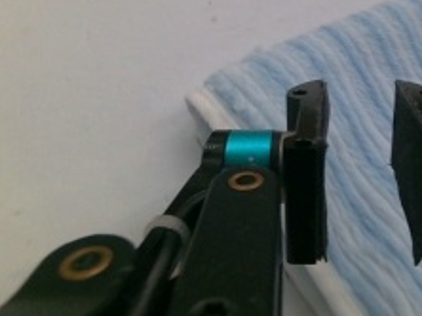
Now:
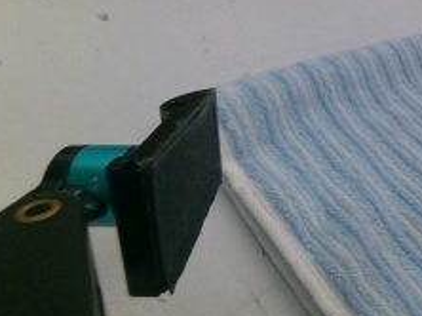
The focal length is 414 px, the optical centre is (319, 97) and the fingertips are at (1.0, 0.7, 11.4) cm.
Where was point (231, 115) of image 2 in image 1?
[239, 95]
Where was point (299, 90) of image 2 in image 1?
[326, 56]
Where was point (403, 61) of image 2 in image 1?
out of view
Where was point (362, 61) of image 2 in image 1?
[401, 16]
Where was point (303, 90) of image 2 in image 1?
[331, 56]
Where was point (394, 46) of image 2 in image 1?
out of view
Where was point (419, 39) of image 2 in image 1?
out of view
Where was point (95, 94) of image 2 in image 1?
[86, 88]
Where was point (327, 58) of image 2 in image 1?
[358, 15]
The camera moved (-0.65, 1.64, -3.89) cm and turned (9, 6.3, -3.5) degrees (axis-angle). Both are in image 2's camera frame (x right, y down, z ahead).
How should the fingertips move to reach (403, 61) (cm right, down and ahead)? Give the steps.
Same point in image 1: out of view, so can't triangulate
Estimated depth ≈ 27.4 cm
Right of the camera = (x - centre x) × depth / focal length = (403 - 319) × 27.4 / 414 = 5.6 cm
Down from the camera = (y - centre y) × depth / focal length = (61 - 97) × 27.4 / 414 = -2.4 cm
Offset = (right, down, depth) - fingertips = (5.6, -2.4, 27.4) - (1.0, 0.7, 11.4) = (4.6, -3.1, 16.0) cm
Is that point where the fingertips would close? no
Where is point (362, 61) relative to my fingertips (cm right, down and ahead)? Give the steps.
Same point in image 1: (401, 16)
Lens distortion: small
Corrected for the turn = (401, 16) rotated by (-9, -6.3, 3.5) degrees = (356, 86)
Parallax in y = 86 - 61 = 25 px
Pixels from centre = 86 - 97 = -11 px
Depth = (focal length × move down - pixels from centre × move ahead) / parallax = (414 × 1.64 - (-11) × (-3.89)) / 25 = (678.96 - 42.79) / 25 = 636.17 / 25 = 25.4 cm
Right of the camera = (x - centre x) × depth / focal length = (362 - 319) × 25.4 / 414 = 2.6 cm
Down from the camera = (y - centre y) × depth / focal length = (61 - 97) × 25.4 / 414 = -2.2 cm
Offset = (right, down, depth) - fingertips = (2.6, -2.2, 25.4) - (1.0, 0.7, 11.4) = (1.6, -2.9, 14.0) cm
Is that point where the fingertips would close? no
